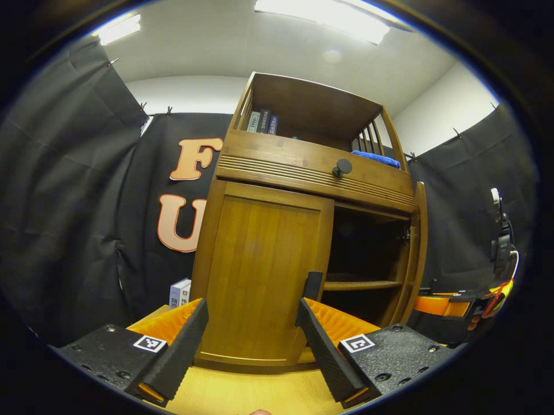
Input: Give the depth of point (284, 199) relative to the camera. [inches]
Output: 15.6in from the camera.
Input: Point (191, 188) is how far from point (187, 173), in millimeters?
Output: I get 106mm.
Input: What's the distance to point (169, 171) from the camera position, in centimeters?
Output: Looks like 89.2cm.
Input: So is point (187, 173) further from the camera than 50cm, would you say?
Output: Yep
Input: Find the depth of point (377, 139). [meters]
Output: That's 0.702m.
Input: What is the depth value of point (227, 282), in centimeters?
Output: The depth is 33.5cm.
